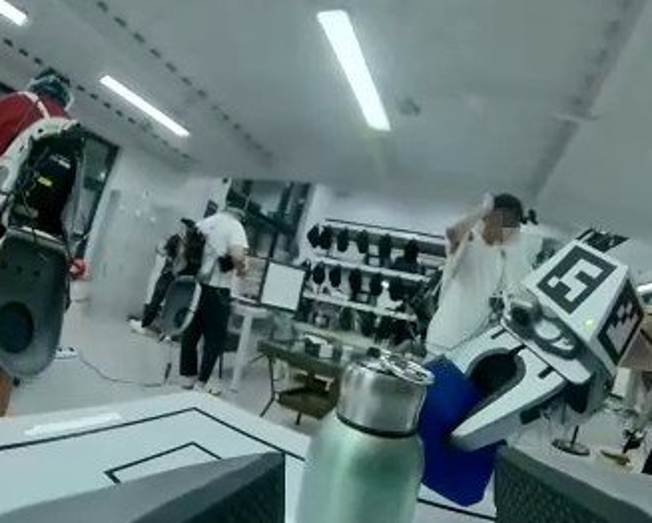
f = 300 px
pixel of the bottle:
<359, 468>
